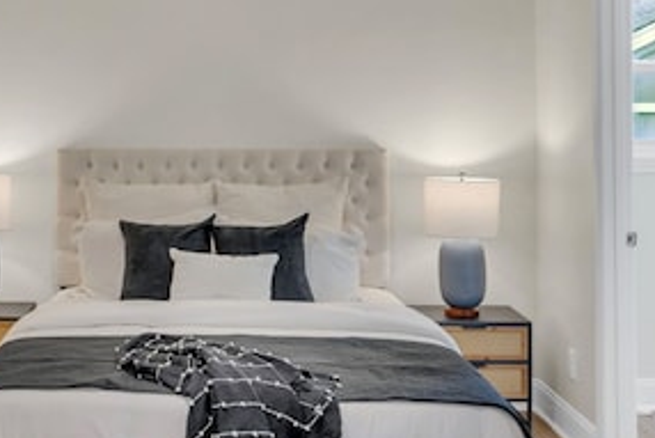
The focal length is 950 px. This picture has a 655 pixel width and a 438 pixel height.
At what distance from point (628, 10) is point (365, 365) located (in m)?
2.02

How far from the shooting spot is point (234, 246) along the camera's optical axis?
13.9 feet

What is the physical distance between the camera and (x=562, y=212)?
4742 mm

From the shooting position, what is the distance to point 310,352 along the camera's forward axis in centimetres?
335

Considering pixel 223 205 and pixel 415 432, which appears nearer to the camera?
pixel 415 432

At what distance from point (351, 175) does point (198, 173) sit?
78cm

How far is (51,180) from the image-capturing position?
4.83 metres

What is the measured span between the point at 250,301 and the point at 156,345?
2.50ft

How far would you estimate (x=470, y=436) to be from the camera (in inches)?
113

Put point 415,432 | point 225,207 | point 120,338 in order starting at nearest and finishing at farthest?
point 415,432 < point 120,338 < point 225,207

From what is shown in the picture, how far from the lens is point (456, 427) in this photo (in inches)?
113

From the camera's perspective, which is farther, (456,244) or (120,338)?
(456,244)

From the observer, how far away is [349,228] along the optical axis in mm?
4900

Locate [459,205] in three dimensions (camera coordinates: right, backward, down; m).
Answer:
(0.61, -4.65, -0.07)

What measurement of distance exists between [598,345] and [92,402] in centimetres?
239

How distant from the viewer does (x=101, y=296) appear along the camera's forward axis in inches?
171

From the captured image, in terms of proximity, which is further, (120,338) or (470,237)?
(470,237)

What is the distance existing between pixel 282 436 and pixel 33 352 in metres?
0.98

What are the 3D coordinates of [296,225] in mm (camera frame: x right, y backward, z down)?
(-144, -4360, 29)

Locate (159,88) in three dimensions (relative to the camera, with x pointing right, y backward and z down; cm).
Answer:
(-87, -486, -68)

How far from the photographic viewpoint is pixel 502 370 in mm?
4650

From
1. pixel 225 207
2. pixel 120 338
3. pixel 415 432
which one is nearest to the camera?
pixel 415 432

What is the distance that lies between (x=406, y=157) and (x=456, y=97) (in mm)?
400
